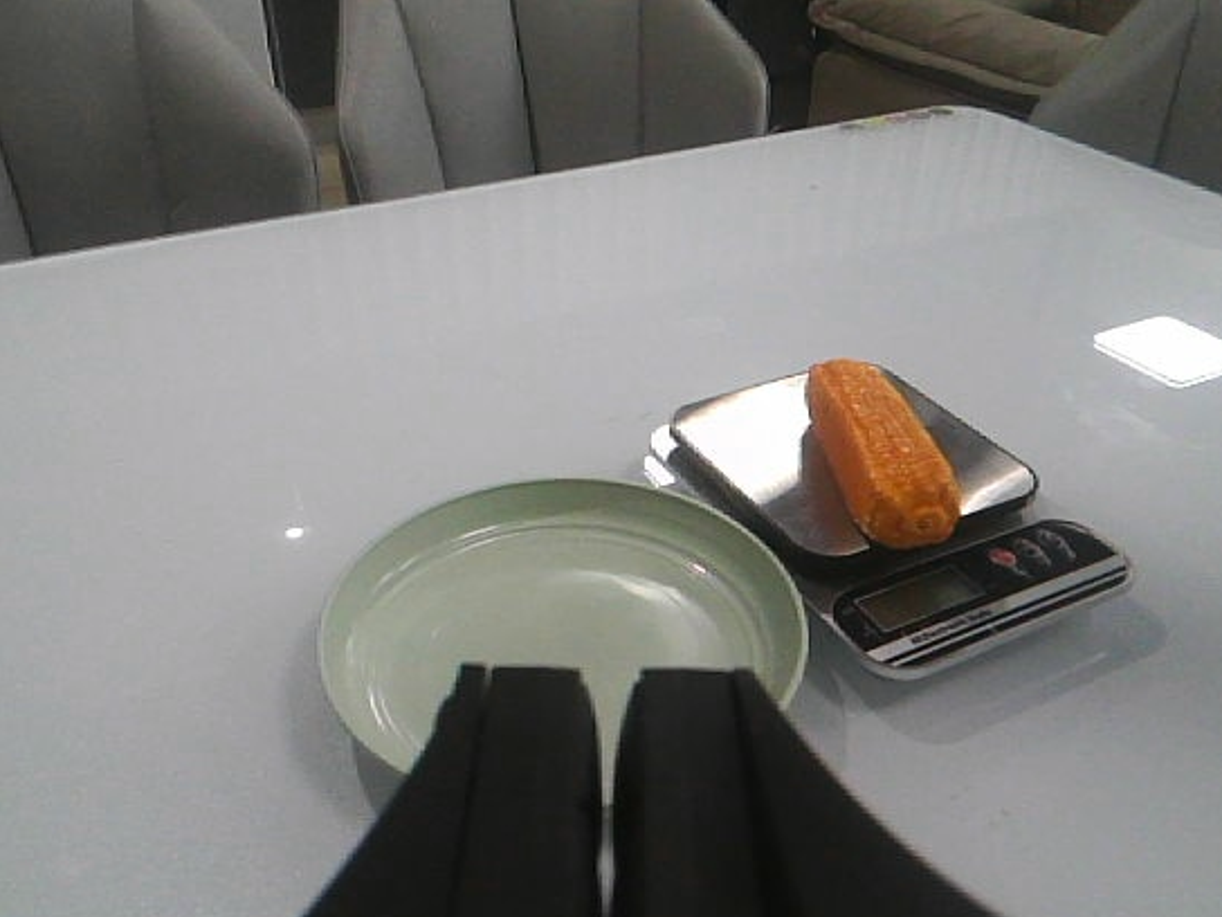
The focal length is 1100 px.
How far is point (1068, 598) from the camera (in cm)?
47.3
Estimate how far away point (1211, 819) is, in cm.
40.8
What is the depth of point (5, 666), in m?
0.48
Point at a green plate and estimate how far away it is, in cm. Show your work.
Position in the image: (454, 630)
Edges: (320, 664), (795, 591)
Apparent size = sqrt((795 - 320)**2 + (664 - 591)**2) = 481 px
Physical size ~ 19.7 cm
Depth = focal length * physical size / apparent size = 1100 * 19.7 / 481 = 45.1 cm
